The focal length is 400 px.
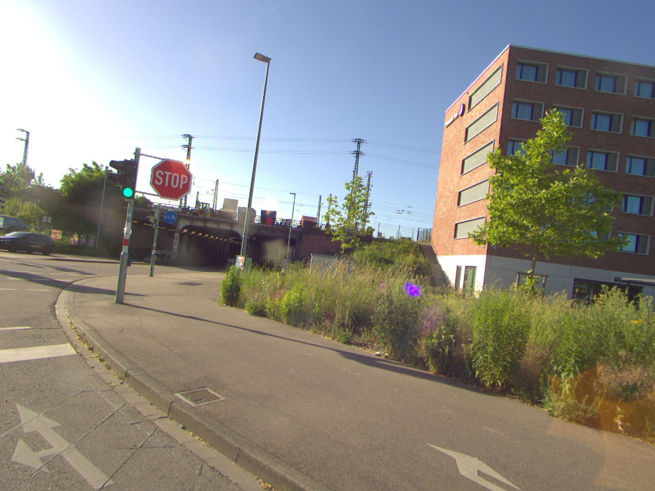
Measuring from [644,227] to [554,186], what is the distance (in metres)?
29.3

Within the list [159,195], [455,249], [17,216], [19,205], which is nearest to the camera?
[159,195]

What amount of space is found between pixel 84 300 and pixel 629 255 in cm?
3760

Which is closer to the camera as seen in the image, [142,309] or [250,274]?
[142,309]

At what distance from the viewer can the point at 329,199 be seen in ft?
62.3

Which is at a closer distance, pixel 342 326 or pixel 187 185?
pixel 342 326

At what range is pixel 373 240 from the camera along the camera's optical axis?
153ft

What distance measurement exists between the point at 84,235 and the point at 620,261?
48.7 meters

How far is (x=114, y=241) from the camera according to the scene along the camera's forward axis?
44.7m

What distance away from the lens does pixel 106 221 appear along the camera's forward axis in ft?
150

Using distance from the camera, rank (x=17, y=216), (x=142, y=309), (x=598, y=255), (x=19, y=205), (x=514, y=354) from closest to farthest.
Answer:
(x=514, y=354), (x=142, y=309), (x=598, y=255), (x=17, y=216), (x=19, y=205)

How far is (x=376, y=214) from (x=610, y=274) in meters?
24.0

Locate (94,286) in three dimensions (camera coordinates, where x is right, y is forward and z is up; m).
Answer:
(-7.16, 12.33, -1.21)

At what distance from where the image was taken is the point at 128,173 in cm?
871

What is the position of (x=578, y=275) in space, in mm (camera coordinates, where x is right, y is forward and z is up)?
(19841, 32122, -2288)

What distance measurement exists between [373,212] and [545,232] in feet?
31.3

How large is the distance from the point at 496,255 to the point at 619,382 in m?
28.6

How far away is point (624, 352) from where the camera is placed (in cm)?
564

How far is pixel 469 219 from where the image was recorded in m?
36.2

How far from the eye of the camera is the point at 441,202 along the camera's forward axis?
44583 millimetres

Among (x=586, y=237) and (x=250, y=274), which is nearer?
(x=586, y=237)

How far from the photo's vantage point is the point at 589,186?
38.7 feet

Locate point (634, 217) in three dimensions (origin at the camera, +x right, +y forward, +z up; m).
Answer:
(24.46, 32.53, 2.13)
